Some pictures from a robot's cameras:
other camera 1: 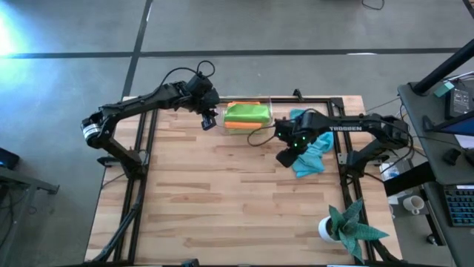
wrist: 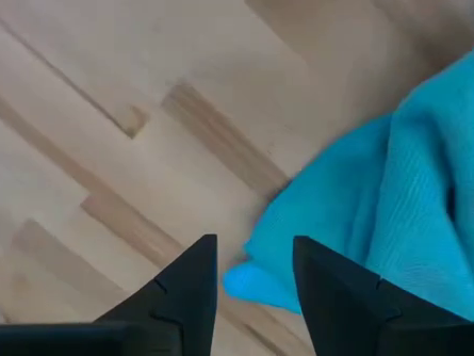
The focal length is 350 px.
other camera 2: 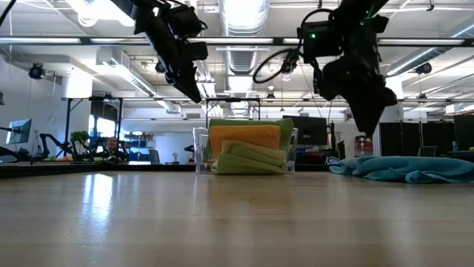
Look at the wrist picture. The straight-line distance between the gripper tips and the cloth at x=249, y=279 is 9.1 centimeters.
